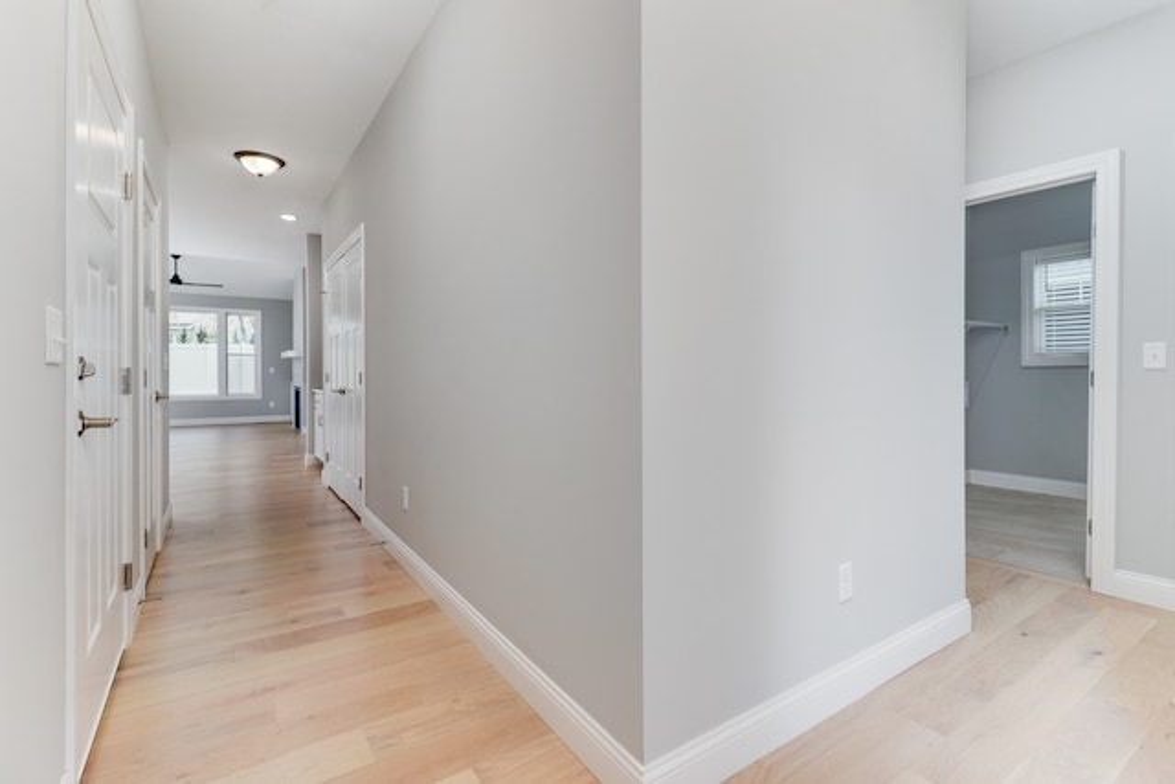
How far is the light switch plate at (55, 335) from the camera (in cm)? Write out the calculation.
Edge pixels: (54, 306), (54, 365)
Actual size ≈ 12.4 cm
Size in the image = 365 − 306 = 59 px
Focal length ≈ 550 px
Distance from the camera = focal length × actual size / size in the image = 550 × 12.4 / 59 = 115.6 cm
